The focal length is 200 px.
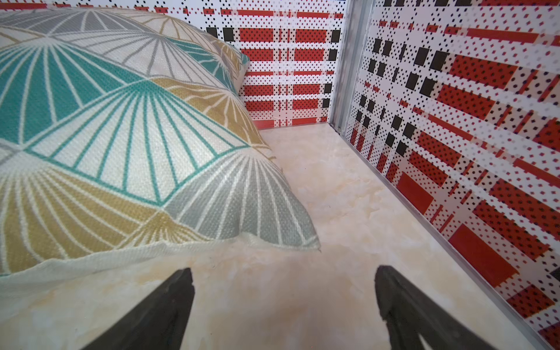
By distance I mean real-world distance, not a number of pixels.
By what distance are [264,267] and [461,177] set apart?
27.1cm

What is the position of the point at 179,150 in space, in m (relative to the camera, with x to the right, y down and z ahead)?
(-0.064, -0.013, 0.124)

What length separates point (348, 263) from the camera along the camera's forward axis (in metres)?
0.226

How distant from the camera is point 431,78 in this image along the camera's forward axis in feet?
0.895

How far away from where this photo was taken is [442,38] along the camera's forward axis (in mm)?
253

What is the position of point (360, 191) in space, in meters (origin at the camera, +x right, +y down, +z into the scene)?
(0.134, 0.029, 0.332)

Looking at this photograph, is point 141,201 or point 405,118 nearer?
point 141,201

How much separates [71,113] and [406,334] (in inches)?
8.14

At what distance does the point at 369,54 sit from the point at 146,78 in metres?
0.379

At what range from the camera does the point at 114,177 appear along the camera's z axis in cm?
11.5

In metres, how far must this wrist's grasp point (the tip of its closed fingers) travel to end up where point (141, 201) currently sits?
0.093

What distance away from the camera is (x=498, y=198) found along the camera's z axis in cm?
22.0

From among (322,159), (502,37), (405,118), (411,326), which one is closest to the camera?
(411,326)

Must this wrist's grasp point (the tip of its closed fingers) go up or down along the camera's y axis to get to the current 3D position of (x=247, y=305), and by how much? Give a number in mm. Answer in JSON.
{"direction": "down", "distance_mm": 70}

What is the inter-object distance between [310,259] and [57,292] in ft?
0.846

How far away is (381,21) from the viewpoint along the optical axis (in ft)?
1.117

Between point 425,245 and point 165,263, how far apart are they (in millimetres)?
319

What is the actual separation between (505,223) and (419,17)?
0.272 meters

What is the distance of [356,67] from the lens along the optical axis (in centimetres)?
40.3

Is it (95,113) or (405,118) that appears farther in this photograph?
(405,118)

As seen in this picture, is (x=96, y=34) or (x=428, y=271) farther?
(x=428, y=271)

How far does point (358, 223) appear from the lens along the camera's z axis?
0.273 meters

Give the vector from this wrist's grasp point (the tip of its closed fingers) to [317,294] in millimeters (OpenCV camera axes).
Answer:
(37, 65, 105)

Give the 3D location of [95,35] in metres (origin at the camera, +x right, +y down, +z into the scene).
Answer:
(-0.154, -0.106, 0.162)

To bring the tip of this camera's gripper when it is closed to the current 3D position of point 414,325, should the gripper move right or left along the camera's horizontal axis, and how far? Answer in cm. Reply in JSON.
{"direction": "right", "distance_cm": 5.2}

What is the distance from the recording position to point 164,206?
11.8cm

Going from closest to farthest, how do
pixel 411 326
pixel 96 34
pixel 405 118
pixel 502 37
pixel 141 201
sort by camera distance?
1. pixel 411 326
2. pixel 141 201
3. pixel 96 34
4. pixel 502 37
5. pixel 405 118
